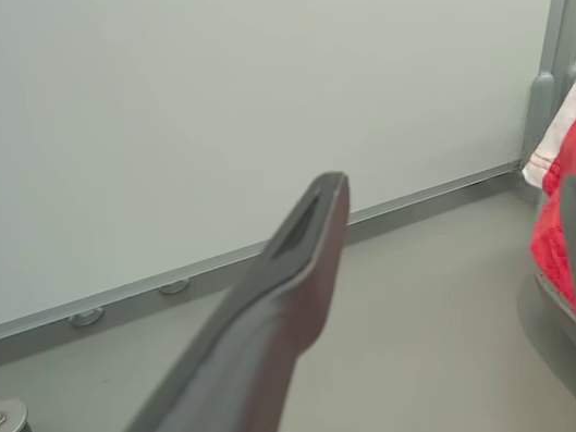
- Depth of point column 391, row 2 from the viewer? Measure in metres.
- 0.591m.
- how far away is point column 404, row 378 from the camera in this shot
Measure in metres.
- 0.637m.
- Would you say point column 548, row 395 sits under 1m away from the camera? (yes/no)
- Yes.
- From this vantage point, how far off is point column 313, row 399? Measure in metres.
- 0.637m.
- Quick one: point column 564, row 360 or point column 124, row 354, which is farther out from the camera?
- Point column 124, row 354.
